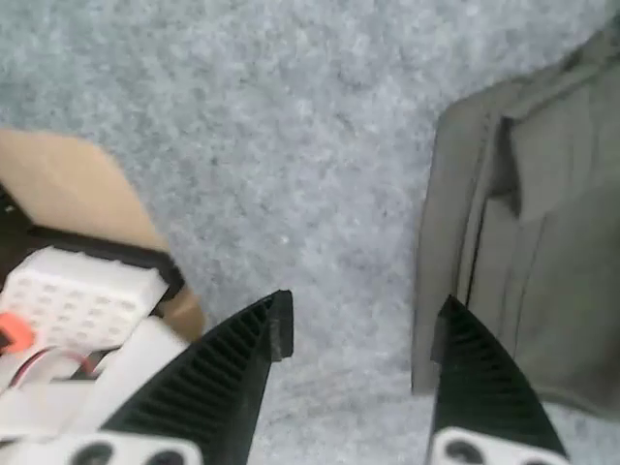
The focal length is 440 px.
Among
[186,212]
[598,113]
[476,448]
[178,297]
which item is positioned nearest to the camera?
[476,448]

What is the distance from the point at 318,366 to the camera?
0.587 feet

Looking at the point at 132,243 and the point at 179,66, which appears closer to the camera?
the point at 179,66

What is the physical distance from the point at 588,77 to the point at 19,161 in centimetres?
17.7

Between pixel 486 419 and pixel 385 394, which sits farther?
pixel 385 394

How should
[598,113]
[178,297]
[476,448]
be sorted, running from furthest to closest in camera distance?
[178,297]
[598,113]
[476,448]

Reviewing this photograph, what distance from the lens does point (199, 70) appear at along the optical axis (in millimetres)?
124

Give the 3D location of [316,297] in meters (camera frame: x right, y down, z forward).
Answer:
(-0.001, 0.024, 0.158)

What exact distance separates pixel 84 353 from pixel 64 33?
0.124 meters

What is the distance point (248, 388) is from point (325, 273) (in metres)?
0.061

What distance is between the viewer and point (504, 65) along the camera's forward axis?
10.9 cm

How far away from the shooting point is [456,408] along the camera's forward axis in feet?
0.276

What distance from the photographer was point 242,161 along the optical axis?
13.6cm

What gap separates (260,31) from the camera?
11.6cm

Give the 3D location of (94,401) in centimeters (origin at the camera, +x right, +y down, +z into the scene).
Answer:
(-7.7, 5.8, 15.0)

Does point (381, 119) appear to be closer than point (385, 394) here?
Yes

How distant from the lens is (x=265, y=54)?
0.119 meters

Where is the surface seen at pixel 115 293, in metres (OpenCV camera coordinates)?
(-0.076, 0.022, 0.163)

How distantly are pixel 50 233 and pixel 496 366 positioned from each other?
166mm

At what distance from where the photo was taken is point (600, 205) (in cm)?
12.4

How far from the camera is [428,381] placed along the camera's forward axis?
0.560 feet

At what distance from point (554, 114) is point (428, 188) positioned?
3.7 centimetres

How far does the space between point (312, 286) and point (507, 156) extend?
7.6 centimetres
